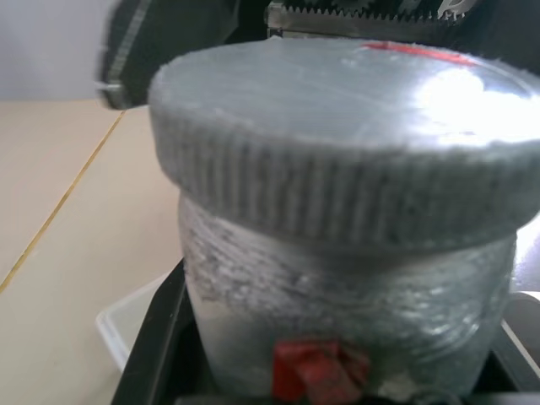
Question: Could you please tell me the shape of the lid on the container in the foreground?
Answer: Round and flat-topped

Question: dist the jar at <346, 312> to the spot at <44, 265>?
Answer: Straight line: 32.3 centimeters.

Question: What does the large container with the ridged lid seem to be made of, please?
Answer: It looks like metal

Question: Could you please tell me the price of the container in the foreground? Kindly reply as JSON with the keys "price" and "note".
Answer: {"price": null, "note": "The price can't be told from the photo."}

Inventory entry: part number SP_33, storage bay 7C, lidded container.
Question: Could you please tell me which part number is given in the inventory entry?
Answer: SP_33

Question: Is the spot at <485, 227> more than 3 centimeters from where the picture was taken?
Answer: yes

